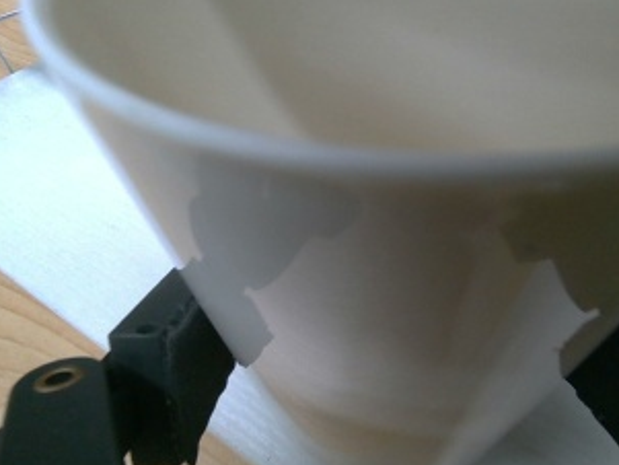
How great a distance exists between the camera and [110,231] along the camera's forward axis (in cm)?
15.8

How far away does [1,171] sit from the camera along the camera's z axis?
0.181 metres

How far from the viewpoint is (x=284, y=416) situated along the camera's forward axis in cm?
11.2

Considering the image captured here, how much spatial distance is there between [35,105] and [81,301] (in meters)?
0.113

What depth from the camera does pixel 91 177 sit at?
0.175 m

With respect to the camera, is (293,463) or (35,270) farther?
(35,270)

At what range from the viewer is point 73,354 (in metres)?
0.147

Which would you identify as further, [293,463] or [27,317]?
[27,317]

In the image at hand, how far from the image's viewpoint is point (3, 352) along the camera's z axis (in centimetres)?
15.0

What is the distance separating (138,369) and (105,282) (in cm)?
8.5

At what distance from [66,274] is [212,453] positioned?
0.073 meters

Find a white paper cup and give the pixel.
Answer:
[410,301]

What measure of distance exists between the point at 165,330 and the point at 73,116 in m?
0.167

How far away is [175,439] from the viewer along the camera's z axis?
0.069 m

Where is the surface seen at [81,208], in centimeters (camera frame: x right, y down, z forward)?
(-8.0, -0.8, 16.5)

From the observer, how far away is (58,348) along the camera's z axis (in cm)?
14.9

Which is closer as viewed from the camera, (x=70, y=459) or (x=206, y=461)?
(x=70, y=459)

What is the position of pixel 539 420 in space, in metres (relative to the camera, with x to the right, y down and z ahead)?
(0.050, 0.041, 0.092)
